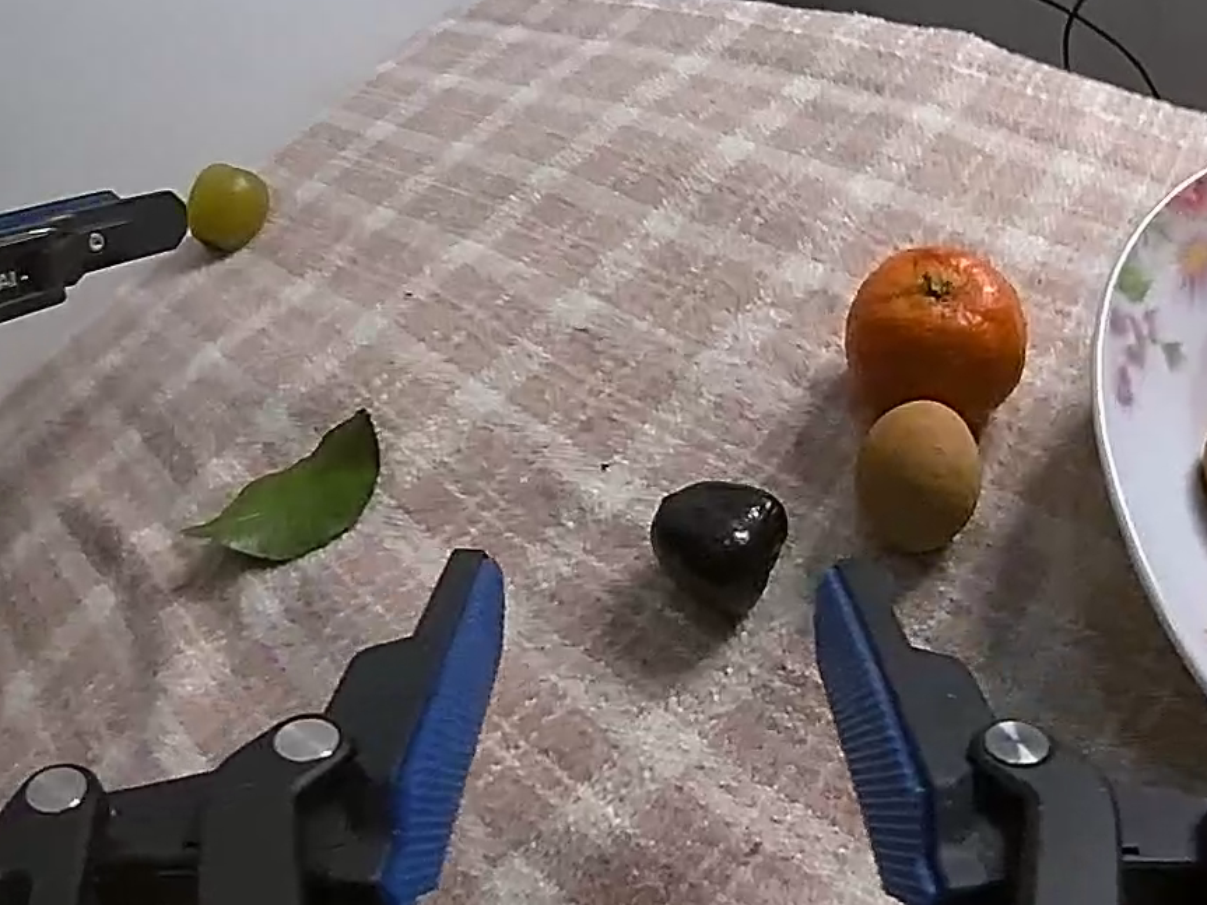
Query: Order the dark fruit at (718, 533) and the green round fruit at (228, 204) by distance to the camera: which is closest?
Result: The dark fruit.
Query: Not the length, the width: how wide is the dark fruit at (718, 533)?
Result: 2.4 centimeters.
